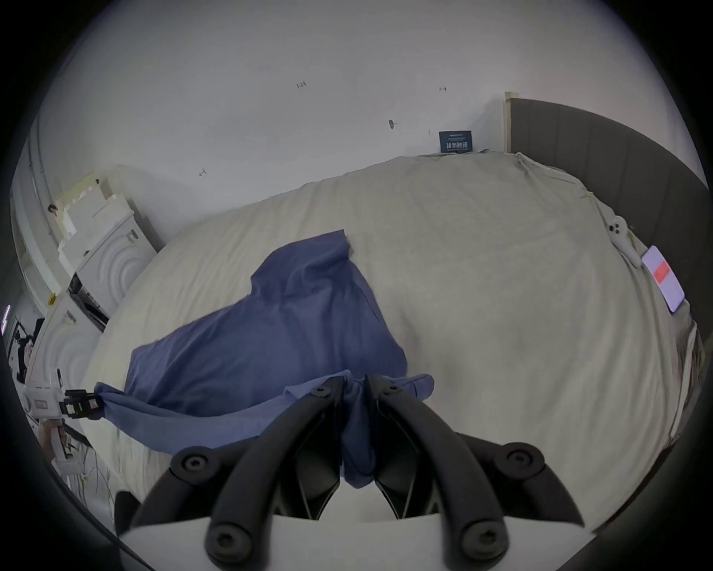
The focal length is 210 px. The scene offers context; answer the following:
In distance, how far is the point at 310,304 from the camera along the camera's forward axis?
0.997 ft

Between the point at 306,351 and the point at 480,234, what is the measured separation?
358 mm

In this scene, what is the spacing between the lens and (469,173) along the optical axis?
555 millimetres

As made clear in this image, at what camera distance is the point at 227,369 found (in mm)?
264

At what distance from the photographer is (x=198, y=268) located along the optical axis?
530mm

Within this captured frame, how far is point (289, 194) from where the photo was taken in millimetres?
798

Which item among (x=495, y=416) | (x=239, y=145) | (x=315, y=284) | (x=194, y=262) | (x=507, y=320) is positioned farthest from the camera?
(x=239, y=145)

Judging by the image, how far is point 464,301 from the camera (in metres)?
0.27

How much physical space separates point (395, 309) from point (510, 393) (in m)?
0.18

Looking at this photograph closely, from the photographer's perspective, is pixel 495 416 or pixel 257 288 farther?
pixel 257 288

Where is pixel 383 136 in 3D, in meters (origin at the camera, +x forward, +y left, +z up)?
(0.799, -0.121, 0.673)

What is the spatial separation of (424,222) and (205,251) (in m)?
0.69

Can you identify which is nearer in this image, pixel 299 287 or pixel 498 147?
pixel 299 287

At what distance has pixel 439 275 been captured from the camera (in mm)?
306

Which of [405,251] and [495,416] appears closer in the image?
[495,416]

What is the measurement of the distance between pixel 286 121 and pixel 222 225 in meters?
0.54

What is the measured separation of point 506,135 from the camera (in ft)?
2.26

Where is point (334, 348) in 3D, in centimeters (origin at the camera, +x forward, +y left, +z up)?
(25.0, 2.8, -7.7)

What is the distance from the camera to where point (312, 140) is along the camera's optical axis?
0.80 metres

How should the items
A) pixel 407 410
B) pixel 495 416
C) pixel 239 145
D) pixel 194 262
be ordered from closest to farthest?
1. pixel 407 410
2. pixel 495 416
3. pixel 194 262
4. pixel 239 145

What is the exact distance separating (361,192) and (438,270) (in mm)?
403

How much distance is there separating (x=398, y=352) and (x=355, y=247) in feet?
0.76

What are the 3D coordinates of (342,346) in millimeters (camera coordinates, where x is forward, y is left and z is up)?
(251, 17, -73)
